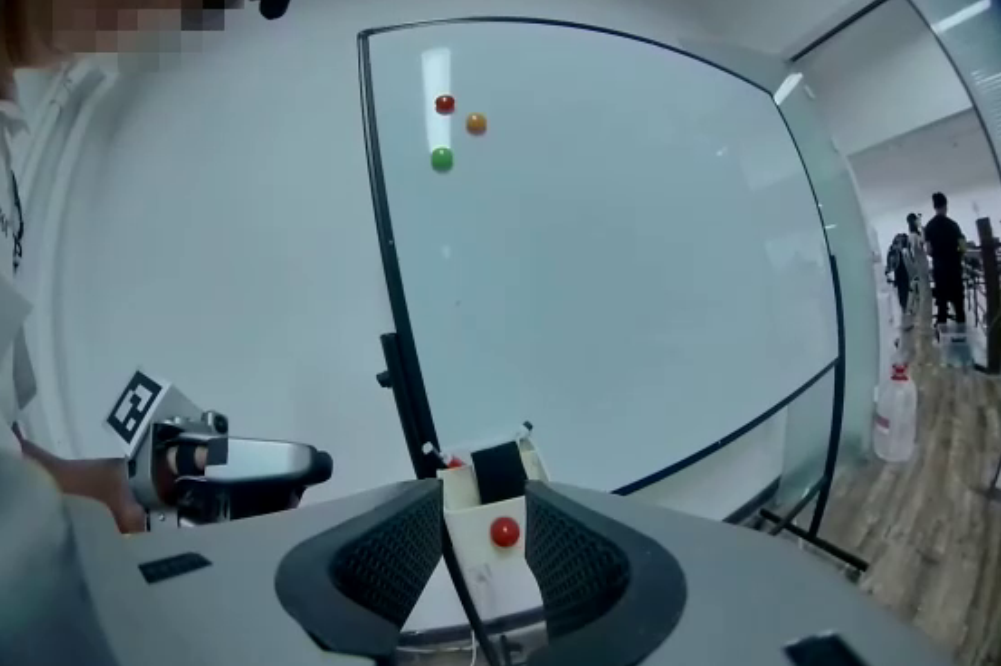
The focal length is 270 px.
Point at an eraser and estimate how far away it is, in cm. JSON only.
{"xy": [498, 471], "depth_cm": 27.5}
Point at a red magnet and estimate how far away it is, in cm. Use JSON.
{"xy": [505, 532], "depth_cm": 24.1}
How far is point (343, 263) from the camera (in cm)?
33.3
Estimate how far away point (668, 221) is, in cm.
38.4
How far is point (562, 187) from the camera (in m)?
0.359
